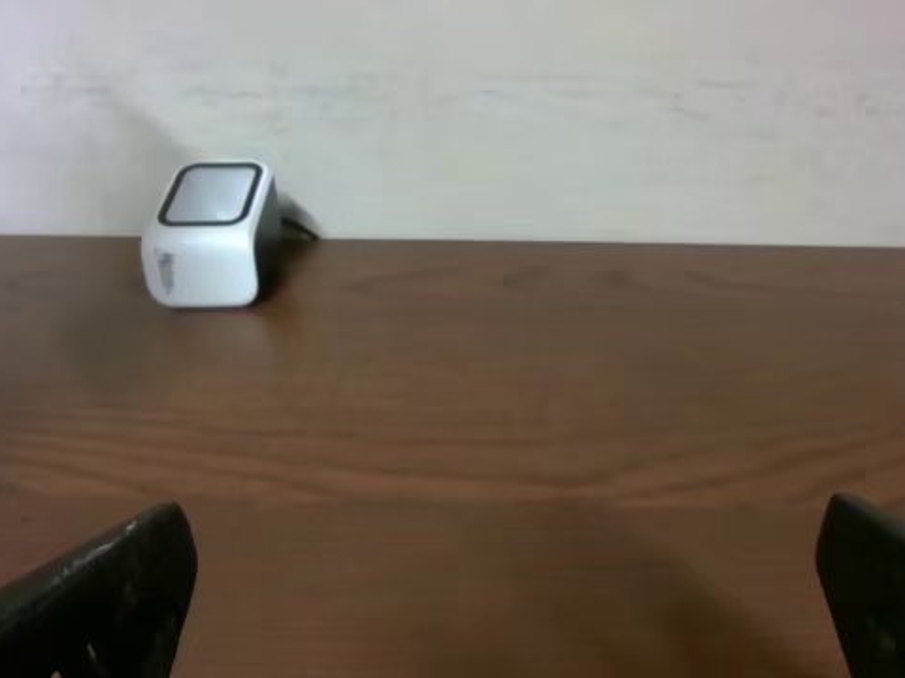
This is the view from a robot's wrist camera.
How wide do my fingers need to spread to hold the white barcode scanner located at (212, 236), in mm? Just about 103 mm.
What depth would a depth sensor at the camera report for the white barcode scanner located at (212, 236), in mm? It's roughly 458 mm from the lens.
